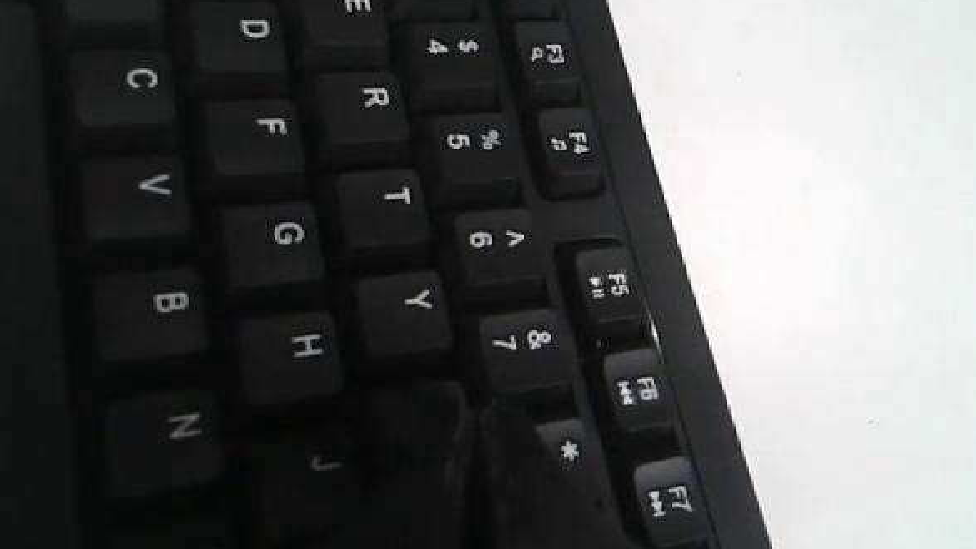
Question: Identify whether the end effector should move up or down in the wrist image to point at the keyboard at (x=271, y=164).
A. up
B. down
Answer: A

Question: In gripper-forward terms, how far away is the keyboard from the tips?
A. 0.030 m
B. 0.049 m
C. 0.011 m
D. 0.018 m
Answer: A

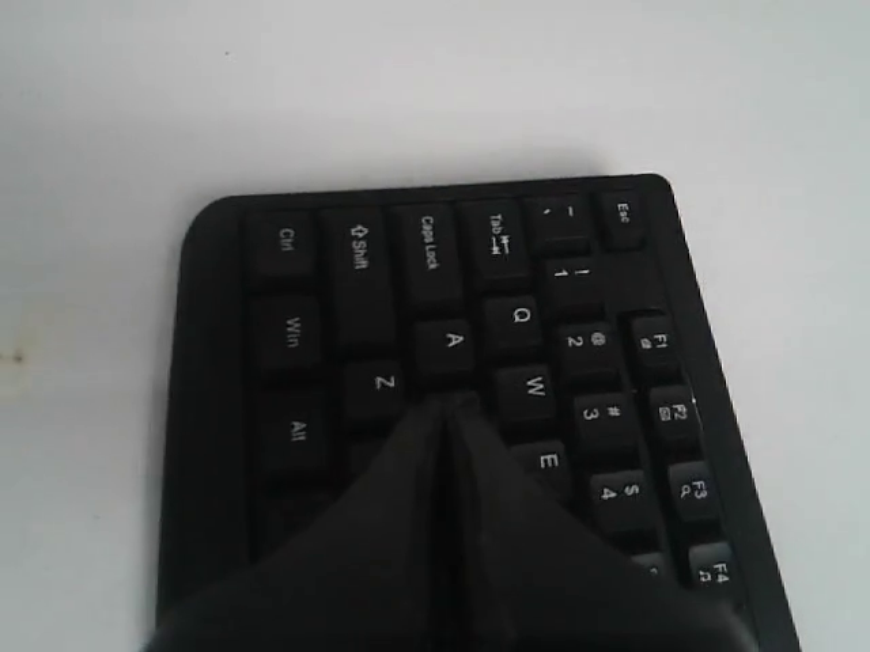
Question: Identify whether the end effector should move up or down in the wrist image to point at the keyboard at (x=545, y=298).
A. up
B. down
Answer: A

Question: In gripper-forward terms, how far away is the keyboard from the tips?
A. 0.215 m
B. 0.118 m
C. 0.065 m
Answer: C

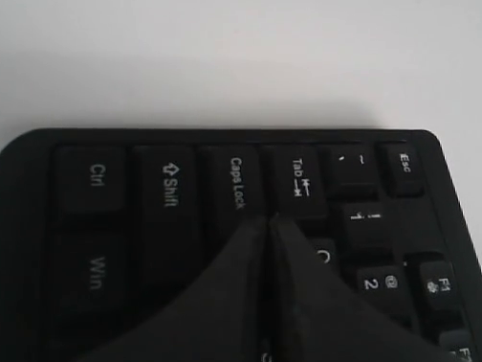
Question: Identify whether the end effector should move up or down in the wrist image to point at the keyboard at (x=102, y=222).
A. up
B. down
Answer: A

